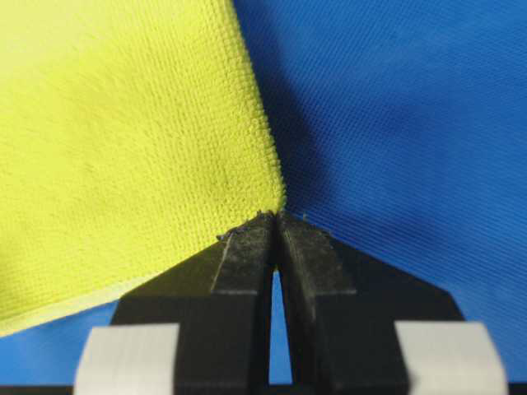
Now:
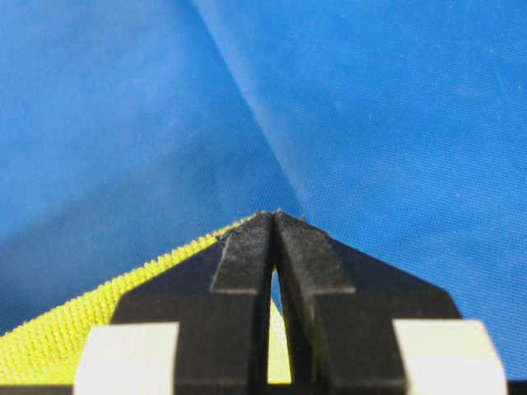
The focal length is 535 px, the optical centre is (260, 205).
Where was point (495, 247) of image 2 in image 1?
out of view
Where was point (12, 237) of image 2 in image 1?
out of view
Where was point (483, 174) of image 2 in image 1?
out of view
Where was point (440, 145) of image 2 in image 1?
out of view
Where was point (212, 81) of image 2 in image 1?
out of view
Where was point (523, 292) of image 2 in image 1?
out of view
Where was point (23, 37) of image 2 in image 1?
out of view
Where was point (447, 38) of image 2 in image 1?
out of view
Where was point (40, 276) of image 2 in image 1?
out of view
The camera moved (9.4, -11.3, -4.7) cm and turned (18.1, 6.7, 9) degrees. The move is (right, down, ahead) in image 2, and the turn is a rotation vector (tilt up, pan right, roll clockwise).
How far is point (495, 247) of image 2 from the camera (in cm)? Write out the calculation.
Match in image 1: out of view, so can't triangulate
Depth by eye ≈ 27.5 cm
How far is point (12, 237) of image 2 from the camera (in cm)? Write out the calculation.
Match in image 1: out of view, so can't triangulate
Depth by eye ≈ 27.8 cm
